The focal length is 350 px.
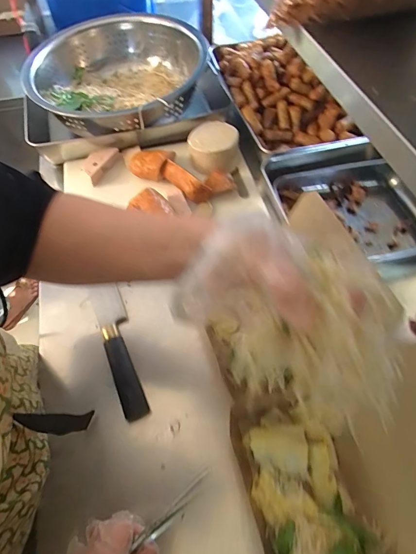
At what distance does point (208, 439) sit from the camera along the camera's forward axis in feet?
2.043

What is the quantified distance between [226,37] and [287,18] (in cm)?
61.3

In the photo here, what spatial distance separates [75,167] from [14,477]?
1.781 feet

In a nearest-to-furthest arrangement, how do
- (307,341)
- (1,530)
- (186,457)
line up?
(307,341)
(1,530)
(186,457)

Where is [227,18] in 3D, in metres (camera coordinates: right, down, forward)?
(0.049, -0.670, 0.846)

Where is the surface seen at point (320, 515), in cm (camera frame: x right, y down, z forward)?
(11.3, 24.0, 37.5)

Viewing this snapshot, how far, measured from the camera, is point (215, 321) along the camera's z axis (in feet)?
1.572

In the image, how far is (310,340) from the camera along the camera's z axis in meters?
0.211

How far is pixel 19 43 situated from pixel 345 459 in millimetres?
1273

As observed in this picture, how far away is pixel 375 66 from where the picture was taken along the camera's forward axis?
45.8cm

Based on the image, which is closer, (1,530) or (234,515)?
(1,530)

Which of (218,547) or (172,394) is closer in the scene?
(172,394)

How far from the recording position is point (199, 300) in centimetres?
29.1

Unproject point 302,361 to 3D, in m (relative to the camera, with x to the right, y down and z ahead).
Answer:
(0.058, 0.051, 0.220)

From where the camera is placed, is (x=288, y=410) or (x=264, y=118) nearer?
(x=288, y=410)

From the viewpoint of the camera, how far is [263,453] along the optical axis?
15.86 inches

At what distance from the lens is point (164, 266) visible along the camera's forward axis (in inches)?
11.42

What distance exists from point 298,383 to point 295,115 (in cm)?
60.0

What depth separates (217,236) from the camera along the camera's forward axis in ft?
0.843

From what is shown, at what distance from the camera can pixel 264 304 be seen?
0.219 m

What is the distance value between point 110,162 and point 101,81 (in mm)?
273

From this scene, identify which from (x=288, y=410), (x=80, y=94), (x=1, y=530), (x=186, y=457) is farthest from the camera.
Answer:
(x=80, y=94)

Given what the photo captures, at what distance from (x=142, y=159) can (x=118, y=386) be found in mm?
394
